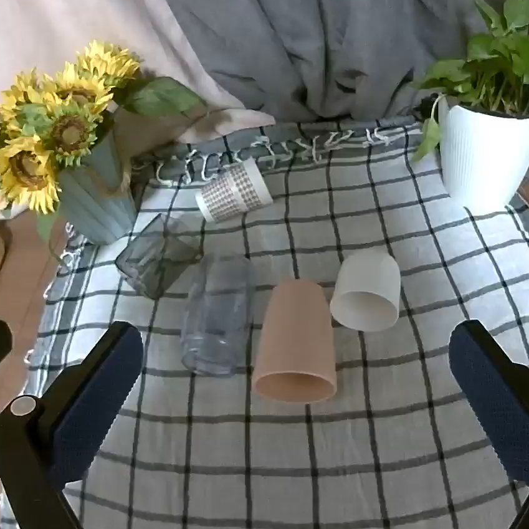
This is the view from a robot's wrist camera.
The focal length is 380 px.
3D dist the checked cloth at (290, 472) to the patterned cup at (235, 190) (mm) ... 343
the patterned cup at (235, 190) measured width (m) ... 0.059
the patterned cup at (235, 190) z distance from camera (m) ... 0.497
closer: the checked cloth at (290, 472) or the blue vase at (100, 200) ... checked cloth
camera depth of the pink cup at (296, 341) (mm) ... 313
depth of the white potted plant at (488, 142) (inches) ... 15.2
